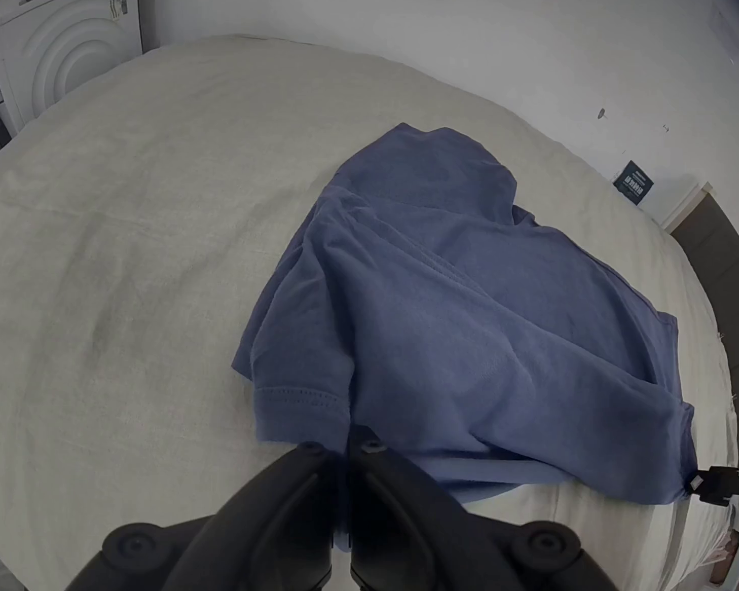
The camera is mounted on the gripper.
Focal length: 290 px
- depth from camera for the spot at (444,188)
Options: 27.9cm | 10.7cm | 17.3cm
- 27.9cm
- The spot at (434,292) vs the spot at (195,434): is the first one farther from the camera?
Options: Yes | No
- Yes
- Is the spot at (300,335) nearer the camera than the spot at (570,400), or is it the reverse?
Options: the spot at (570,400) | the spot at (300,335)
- the spot at (300,335)
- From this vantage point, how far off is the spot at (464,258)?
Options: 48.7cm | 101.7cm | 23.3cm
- 23.3cm
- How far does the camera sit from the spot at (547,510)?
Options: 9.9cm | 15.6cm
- 15.6cm
